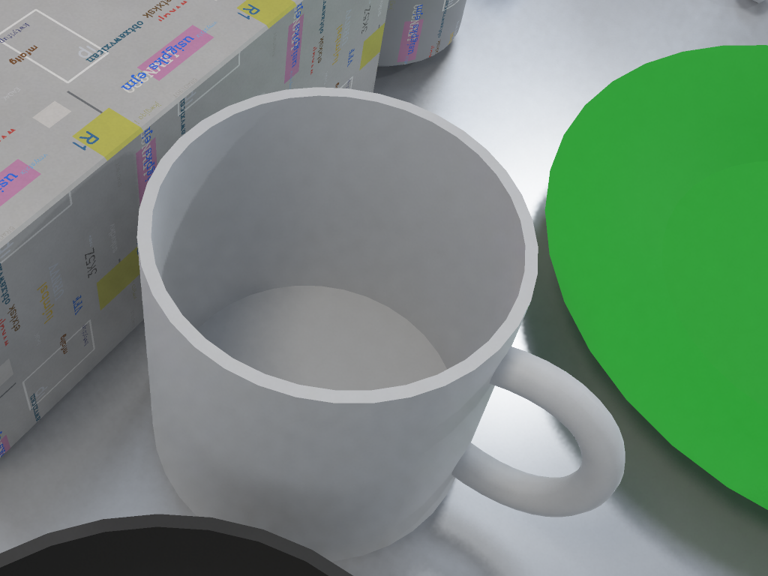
In camera coordinates, the spot at pixel <365, 86> has a depth of 14.7 in.
Measured point to point, the spot at pixel <129, 292> and the mug @ <346, 298> are 2.6 in apart.
The camera sees the mug @ <346, 298> at a depth of 13.0 in.
In camera coordinates, the spot at pixel <672, 130> has a depth of 15.0 in.
The z-distance from the camera to the spot at pixel <436, 73> is 15.8 in.
Compared with the spot at pixel <42, 532>, the spot at pixel <700, 380> is farther from the lens by 1.8 in.
From the viewpoint of this photo, the spot at pixel <129, 292> is 11.8 in away.
The image puts the spot at pixel <253, 301> at a depth of 12.8 in.
